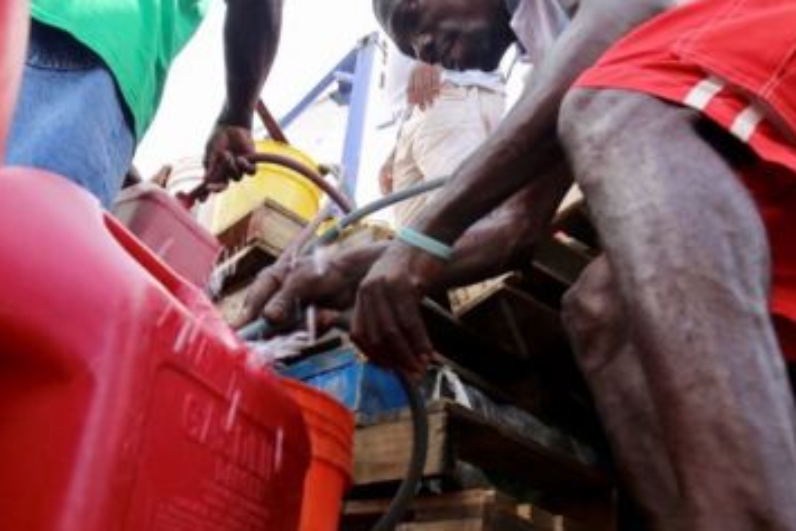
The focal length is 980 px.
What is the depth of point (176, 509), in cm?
69.0
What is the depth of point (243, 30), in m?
1.388
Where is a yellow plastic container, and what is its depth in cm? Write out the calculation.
Pixel: (270, 189)
Edge pixels: (214, 211), (315, 169)
Size in the image = √((315 - 214)² + (211 - 169)²) = 109 px
Physical size ≈ 23.3 cm
Distance from the camera = focal length × physical size / size in the image = 980 × 23.3 / 109 = 209.5 cm
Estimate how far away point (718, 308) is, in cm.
68.2
